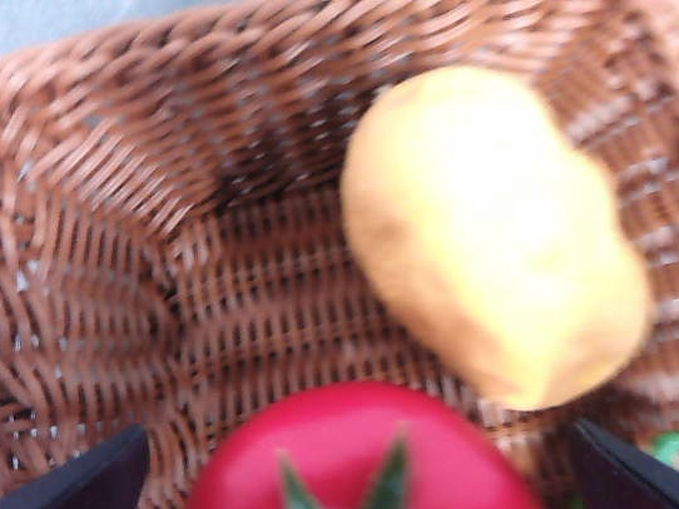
Would you say the yellow-orange fruit @ 491,226 is wider than 3.4 cm?
A. Yes
B. No
-> A
In the real world, how long is the yellow-orange fruit @ 491,226?
A. 5.7 cm
B. 3.5 cm
C. 9.3 cm
D. 2.2 cm
-> C
How far is the yellow-orange fruit @ 491,226 from me, looking through this camera?
A. 6.5 cm
B. 13.3 cm
-> B
What depth would a depth sensor at the camera report for the tomato @ 360,502?
A. 11.4 cm
B. 5.6 cm
-> A
